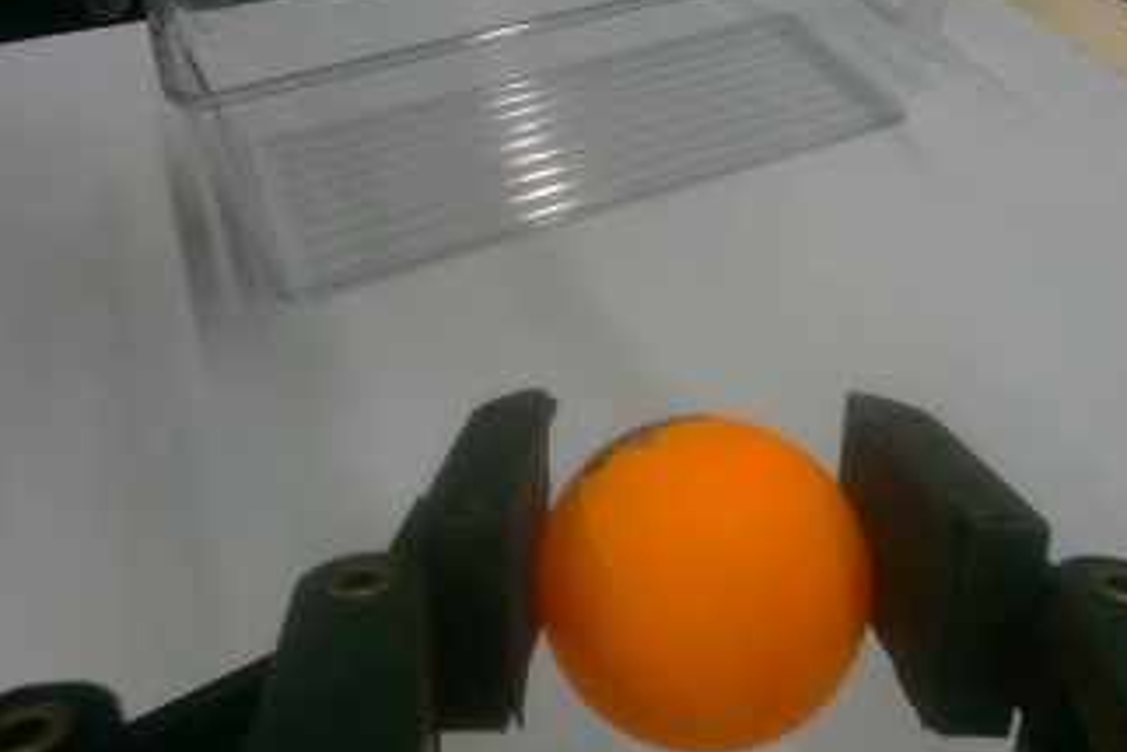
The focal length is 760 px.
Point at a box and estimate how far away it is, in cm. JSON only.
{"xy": [393, 92], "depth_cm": 20.7}
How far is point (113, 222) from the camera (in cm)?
26.7
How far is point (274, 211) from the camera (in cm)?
27.0
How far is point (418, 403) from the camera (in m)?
0.223
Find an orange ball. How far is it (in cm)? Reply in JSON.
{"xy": [705, 571], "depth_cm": 6.5}
